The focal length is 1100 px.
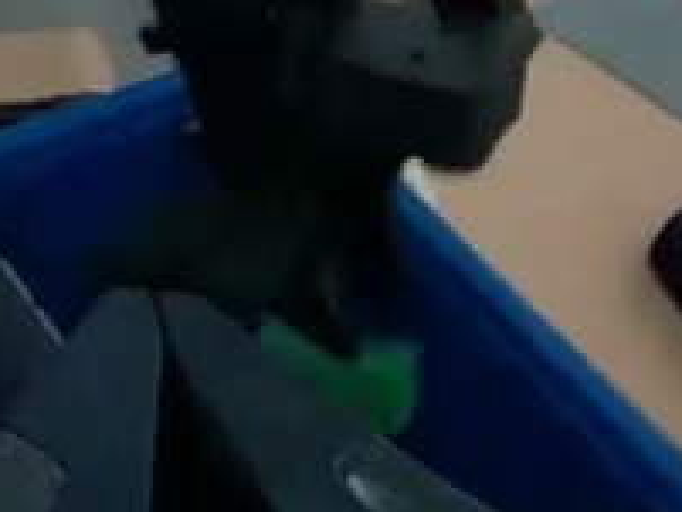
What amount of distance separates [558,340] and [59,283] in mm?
252

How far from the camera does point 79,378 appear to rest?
3.29 inches

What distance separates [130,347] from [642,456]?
420mm

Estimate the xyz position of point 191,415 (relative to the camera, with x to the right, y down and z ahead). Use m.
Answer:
(-0.012, 0.012, 0.085)

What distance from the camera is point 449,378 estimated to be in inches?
21.62

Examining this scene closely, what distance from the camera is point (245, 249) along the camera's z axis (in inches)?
13.96

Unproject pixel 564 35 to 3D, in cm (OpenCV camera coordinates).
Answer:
(19.7, -20.5, 108.0)

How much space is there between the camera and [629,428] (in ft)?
1.603

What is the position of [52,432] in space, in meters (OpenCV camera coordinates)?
(-0.020, 0.012, 0.074)

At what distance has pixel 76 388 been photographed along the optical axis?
0.267 feet

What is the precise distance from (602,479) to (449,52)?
21.6cm

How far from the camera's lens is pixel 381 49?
357 mm

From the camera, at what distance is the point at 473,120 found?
0.354 m

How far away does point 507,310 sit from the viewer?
51.6 centimetres

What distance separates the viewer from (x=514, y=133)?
3.152ft
